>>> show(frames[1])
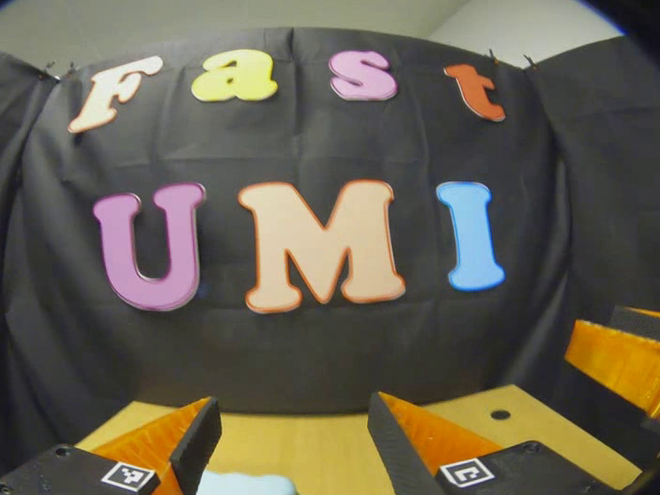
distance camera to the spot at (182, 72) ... 62 cm.
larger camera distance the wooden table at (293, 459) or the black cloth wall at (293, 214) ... The black cloth wall.
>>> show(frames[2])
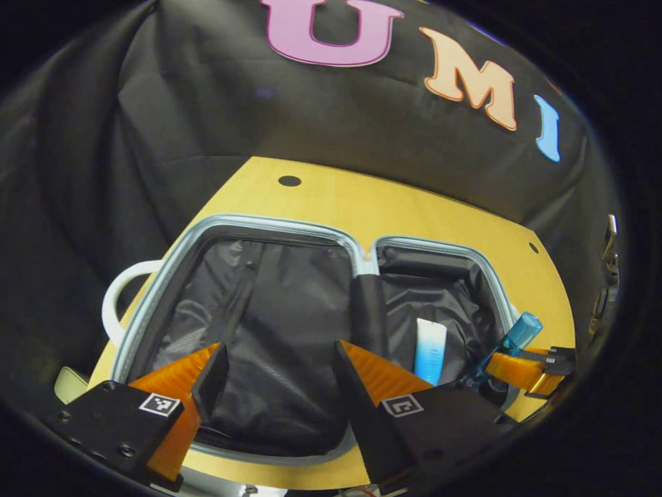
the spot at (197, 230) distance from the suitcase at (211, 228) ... 2 cm.
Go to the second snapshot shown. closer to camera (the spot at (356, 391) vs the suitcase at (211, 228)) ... The spot at (356, 391).
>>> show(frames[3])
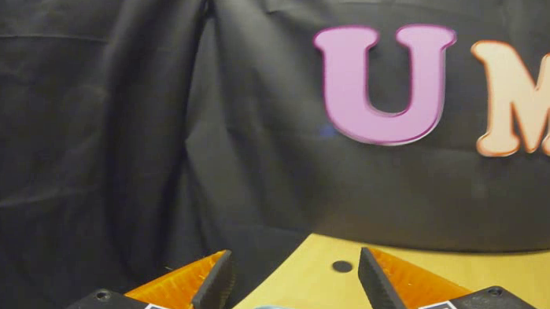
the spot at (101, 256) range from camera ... 52 cm.
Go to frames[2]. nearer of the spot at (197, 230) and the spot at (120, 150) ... The spot at (197, 230).
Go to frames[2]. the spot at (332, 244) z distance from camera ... 31 cm.
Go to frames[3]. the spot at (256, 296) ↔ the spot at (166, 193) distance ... 42 cm.
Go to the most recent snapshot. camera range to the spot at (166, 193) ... 70 cm.
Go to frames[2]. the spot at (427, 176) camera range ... 59 cm.
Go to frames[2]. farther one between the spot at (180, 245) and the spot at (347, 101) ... The spot at (347, 101).
